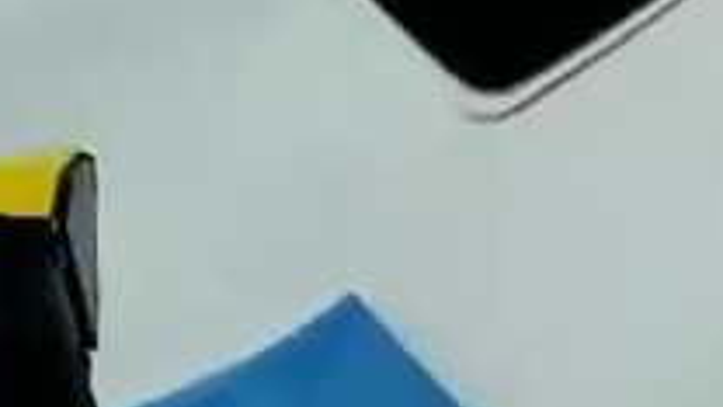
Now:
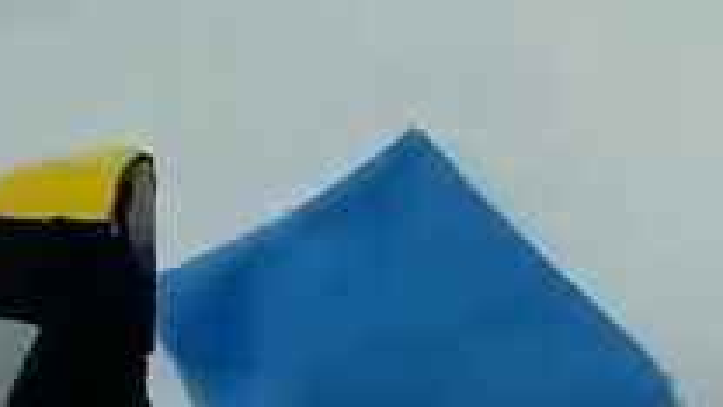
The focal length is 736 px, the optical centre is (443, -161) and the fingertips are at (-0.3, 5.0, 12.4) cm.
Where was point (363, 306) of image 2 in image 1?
out of view
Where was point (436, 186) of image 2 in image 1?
[369, 347]
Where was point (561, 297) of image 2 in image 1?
out of view
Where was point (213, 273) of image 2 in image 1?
out of view
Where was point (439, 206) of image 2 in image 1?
[372, 367]
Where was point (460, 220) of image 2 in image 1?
[390, 380]
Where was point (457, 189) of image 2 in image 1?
[389, 351]
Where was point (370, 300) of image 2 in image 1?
out of view
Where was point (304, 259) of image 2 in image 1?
out of view
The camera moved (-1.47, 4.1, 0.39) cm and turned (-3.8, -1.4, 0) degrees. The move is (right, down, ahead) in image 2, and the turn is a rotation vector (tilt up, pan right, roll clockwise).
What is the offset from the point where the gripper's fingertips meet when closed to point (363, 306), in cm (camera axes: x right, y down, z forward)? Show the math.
In image 1: out of view, so can't triangulate
Estimated depth ~ 14.8 cm
Right of the camera ~ -1.9 cm
Down from the camera ~ 11.0 cm
From the fingertips = (right, down, depth) - fingertips = (-1.9, 11.0, 14.8) - (-0.3, 5.0, 12.4) = (-1.6, 6.0, 2.4) cm
Would the fingertips close on that exact spot? no
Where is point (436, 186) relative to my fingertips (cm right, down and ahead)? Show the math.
In image 1: (369, 347)
Lens distortion: too large to triangulate
Estimated depth ~ 17.6 cm
Right of the camera ~ -0.2 cm
Down from the camera ~ 9.0 cm
From the fingertips = (right, down, depth) - fingertips = (-0.2, 9.0, 17.6) - (-0.3, 5.0, 12.4) = (0.1, 4.0, 5.2) cm
Would the fingertips close on that exact spot? no
